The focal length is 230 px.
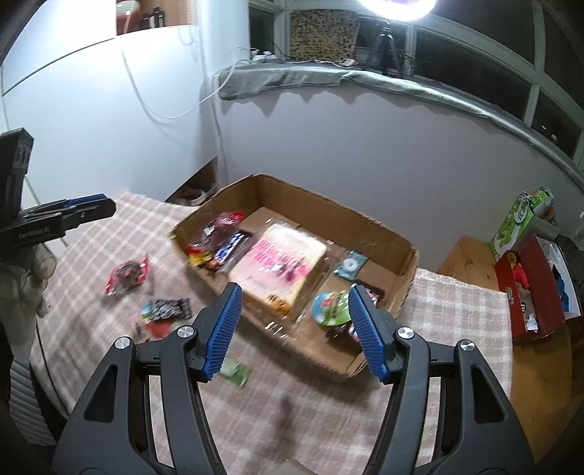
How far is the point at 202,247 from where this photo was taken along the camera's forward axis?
0.255 m

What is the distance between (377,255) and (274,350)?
169mm

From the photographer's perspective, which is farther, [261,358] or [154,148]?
[154,148]

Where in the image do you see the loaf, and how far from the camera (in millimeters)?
(281, 269), 241 millimeters

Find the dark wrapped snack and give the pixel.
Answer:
(165, 311)

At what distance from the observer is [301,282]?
0.767ft

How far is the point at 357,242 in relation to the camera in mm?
284

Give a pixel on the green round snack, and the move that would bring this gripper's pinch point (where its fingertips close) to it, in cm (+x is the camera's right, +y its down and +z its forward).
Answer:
(329, 309), offset (3.6, 4.2, 8.6)

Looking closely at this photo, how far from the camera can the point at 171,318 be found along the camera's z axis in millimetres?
220

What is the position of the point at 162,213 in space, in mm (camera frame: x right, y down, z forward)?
(-241, -33, 367)

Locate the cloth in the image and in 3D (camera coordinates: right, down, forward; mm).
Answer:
(456, 303), at (220, 98, 232)

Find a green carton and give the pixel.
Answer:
(517, 218)

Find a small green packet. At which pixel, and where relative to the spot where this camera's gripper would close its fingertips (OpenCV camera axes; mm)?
[237,372], offset (-57, 108, 62)

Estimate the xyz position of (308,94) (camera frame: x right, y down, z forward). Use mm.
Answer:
(44, -382, 548)

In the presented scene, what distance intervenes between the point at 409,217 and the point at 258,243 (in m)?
0.615

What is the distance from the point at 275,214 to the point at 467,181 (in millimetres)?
595

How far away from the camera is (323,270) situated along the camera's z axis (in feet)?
0.900

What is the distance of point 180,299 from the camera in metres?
0.252

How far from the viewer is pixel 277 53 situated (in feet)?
3.209

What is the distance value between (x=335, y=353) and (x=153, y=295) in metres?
0.241

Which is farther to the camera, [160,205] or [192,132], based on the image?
[192,132]

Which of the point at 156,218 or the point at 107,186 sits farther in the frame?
the point at 107,186

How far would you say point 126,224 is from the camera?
35.0 cm
